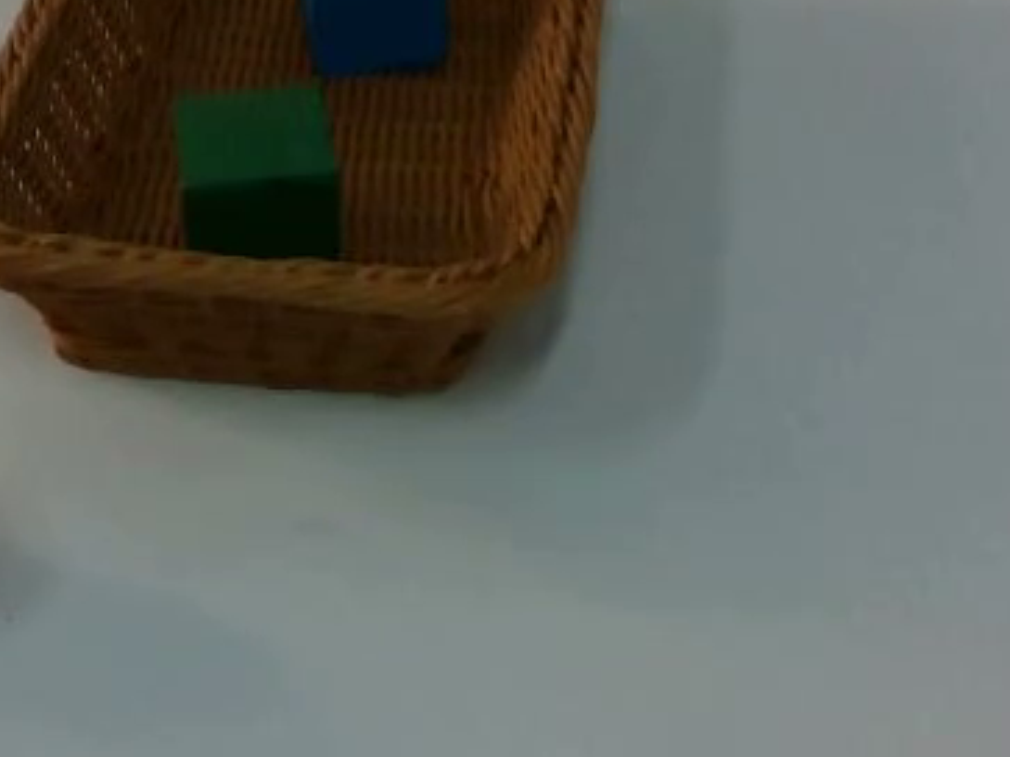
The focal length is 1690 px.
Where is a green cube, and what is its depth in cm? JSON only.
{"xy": [254, 148], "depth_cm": 52.9}
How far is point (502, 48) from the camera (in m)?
0.647
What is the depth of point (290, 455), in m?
0.530
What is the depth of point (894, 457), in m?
0.518
